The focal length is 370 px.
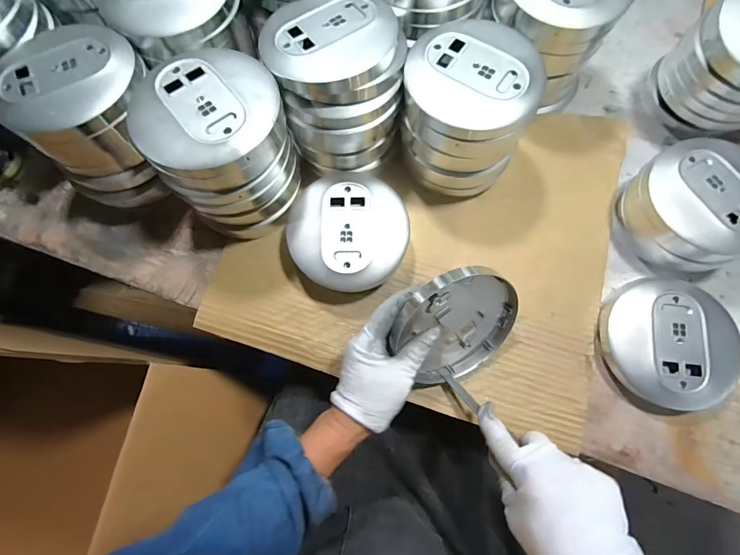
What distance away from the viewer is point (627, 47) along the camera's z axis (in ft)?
1.710

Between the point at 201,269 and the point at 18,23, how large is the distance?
0.307 m

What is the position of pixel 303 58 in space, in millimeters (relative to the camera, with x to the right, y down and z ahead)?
(-62, -206, 339)

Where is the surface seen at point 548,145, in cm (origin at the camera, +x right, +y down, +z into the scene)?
(23.3, -17.2, 47.5)

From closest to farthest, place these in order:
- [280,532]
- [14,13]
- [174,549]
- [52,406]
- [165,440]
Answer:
[174,549] → [280,532] → [14,13] → [165,440] → [52,406]

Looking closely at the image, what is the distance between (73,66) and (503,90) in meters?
0.407

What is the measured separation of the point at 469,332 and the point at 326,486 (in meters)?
0.205

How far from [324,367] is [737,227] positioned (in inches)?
17.84

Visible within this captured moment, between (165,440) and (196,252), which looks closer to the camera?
(196,252)

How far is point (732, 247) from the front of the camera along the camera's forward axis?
0.375 m

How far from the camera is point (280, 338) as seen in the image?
1.405 feet

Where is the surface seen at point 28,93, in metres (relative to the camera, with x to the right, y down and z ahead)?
(-0.317, -0.171, 0.336)

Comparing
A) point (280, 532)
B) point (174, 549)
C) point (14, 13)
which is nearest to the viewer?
point (174, 549)

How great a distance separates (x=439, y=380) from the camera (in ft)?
1.323

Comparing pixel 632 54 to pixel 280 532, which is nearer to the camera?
pixel 280 532

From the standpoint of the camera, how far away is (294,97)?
36.1 cm

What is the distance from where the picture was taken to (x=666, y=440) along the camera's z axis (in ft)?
1.308

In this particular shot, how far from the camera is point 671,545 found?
945mm

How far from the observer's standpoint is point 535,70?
34.3 cm

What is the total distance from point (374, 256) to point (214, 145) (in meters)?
0.185

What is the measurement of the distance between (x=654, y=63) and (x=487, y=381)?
0.508m

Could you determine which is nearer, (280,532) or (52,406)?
(280,532)

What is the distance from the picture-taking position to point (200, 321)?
17.07 inches
